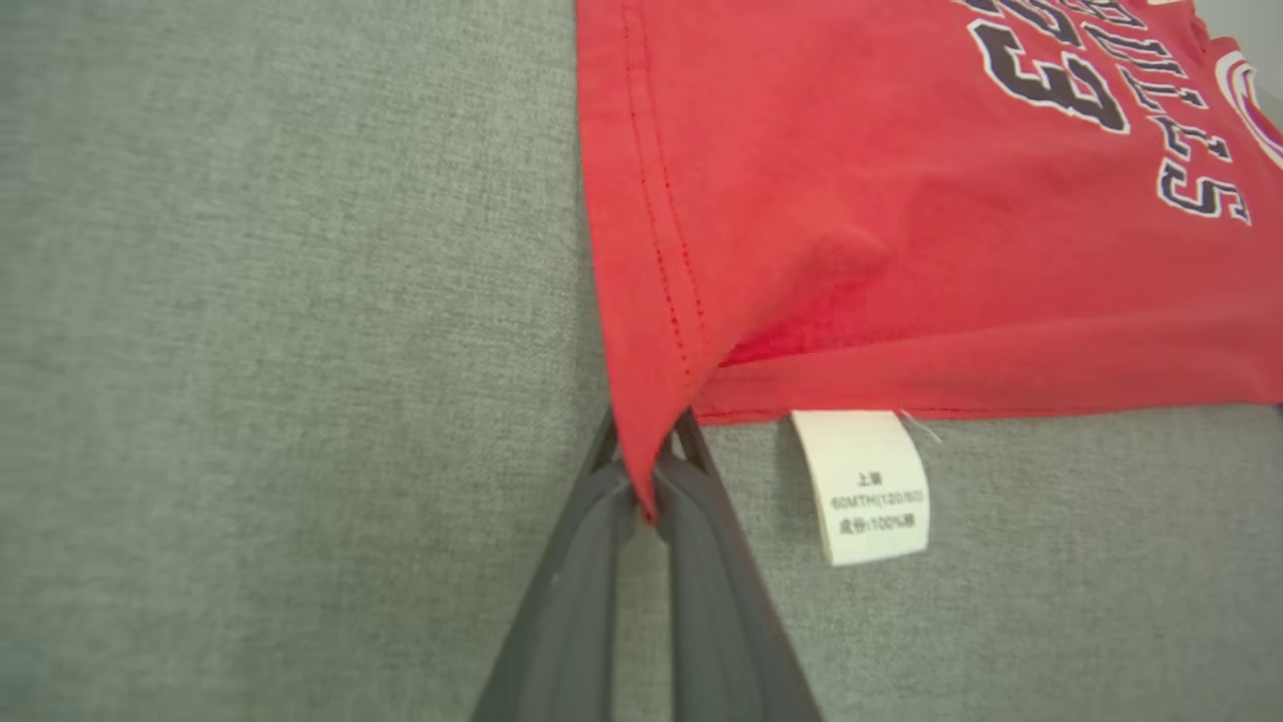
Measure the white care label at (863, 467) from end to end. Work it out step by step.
Actual size ≈ 2.9 cm
Opposite edges: (850, 411), (886, 558)
Apparent size = √((886 − 850)² + (558 − 411)²) = 151 px
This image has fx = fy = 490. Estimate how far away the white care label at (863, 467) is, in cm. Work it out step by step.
Depth = focal length × actual size ÷ apparent size = 490 × 2.9 ÷ 151 = 9.4 cm
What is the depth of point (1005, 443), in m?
0.12
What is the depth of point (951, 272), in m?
0.12
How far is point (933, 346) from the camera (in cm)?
11.5
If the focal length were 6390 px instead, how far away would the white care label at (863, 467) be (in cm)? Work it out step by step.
Depth = focal length × actual size ÷ apparent size = 6390 × 2.9 ÷ 151 = 122.7 cm
